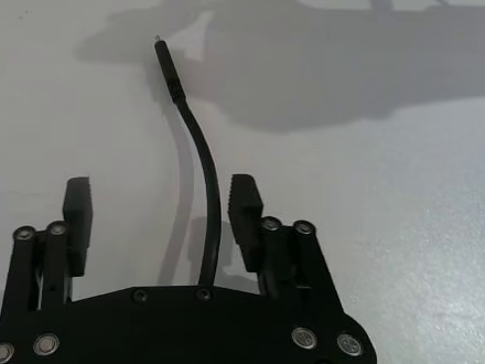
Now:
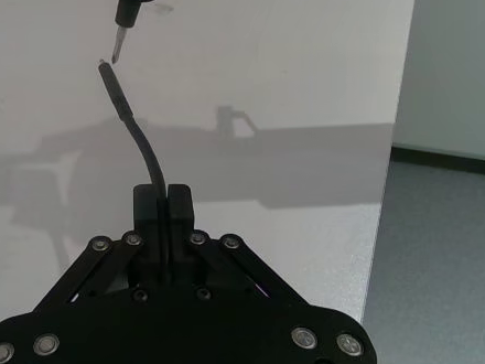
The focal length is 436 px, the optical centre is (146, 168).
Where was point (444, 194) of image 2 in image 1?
out of view
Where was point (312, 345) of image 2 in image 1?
on the gripper
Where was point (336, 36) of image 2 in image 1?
out of view
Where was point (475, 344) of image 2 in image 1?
out of view
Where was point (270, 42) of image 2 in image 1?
out of view
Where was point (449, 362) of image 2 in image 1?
out of view
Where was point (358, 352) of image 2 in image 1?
on the gripper
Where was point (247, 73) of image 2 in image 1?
out of view
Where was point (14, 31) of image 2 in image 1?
out of view
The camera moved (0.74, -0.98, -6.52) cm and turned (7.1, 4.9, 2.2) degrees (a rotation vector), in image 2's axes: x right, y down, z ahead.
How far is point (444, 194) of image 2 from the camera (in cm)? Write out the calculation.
In image 1: out of view, so can't triangulate
Estimated depth ≈ 110.9 cm
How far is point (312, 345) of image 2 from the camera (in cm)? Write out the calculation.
In image 1: it moves with the camera, so can't triangulate
Estimated depth ≈ 10.5 cm
